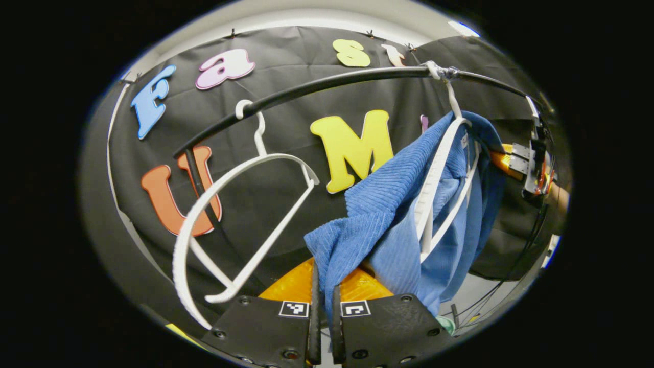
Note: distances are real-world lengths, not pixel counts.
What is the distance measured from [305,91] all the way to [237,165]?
352mm

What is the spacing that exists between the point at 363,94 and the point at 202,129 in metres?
0.579

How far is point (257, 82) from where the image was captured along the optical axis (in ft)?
1.219

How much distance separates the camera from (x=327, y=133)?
49.2 cm

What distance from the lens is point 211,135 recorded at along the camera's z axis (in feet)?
0.585

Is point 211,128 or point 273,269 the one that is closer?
point 211,128

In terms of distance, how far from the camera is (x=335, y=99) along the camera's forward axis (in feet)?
1.603

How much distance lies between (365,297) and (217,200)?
1.523 ft

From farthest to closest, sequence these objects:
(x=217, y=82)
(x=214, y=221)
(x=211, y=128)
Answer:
(x=217, y=82) → (x=214, y=221) → (x=211, y=128)

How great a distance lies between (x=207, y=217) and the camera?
1.182 ft

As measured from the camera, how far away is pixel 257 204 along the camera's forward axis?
44.6 centimetres

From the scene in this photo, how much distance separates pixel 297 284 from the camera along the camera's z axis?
0.297 feet

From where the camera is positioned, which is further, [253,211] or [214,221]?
[253,211]

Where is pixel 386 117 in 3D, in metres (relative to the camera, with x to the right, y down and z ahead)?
(0.241, -0.324, 0.573)

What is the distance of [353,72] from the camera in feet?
0.414

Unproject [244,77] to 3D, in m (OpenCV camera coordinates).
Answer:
(-0.258, -0.392, 0.350)

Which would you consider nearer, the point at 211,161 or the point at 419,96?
the point at 211,161

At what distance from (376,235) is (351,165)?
0.464 m

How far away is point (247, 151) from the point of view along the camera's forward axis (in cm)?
41.2

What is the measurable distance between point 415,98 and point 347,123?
0.489 meters

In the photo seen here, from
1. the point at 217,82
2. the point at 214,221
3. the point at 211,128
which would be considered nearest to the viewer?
the point at 211,128

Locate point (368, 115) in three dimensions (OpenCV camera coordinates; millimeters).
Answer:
(156, -306, 542)

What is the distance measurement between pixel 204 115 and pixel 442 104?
1287 millimetres
